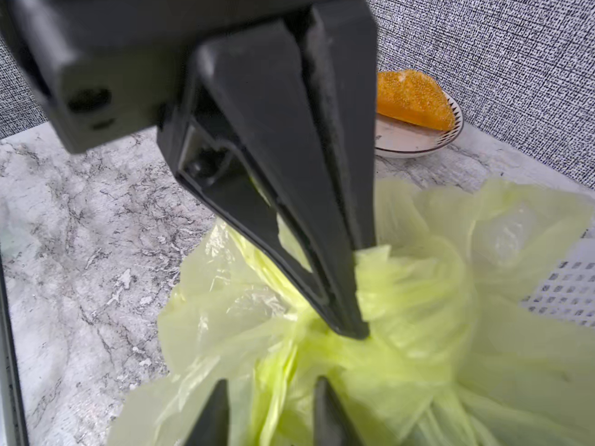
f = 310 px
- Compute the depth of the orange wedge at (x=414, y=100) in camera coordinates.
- 19.3 in, roughly.
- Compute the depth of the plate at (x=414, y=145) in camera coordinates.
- 20.0 in, roughly.
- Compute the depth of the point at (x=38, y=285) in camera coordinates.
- 13.9 in, roughly.
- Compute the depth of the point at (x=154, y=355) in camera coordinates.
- 12.2 in, roughly.
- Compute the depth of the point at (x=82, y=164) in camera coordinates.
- 19.1 in, roughly.
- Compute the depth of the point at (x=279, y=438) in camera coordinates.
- 3.5 in, roughly.
